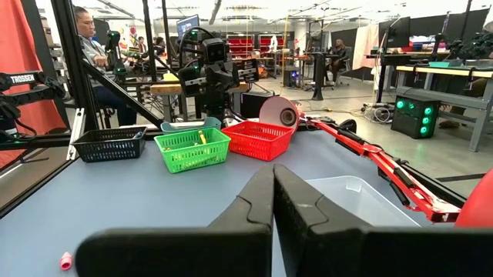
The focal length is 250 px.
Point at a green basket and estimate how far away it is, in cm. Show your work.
Pixel: (187, 156)
Endpoints: (162, 155), (228, 144)
Apparent size = √((228 - 162)² + (155 - 144)²) = 67 px
Physical size ≈ 13.8 cm
Distance = focal length × physical size / apparent size = 250 × 13.8 / 67 = 51.5 cm
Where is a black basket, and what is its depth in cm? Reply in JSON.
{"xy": [108, 145], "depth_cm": 58.2}
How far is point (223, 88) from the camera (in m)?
0.559
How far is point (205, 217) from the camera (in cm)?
38.9
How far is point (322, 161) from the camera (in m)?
0.571
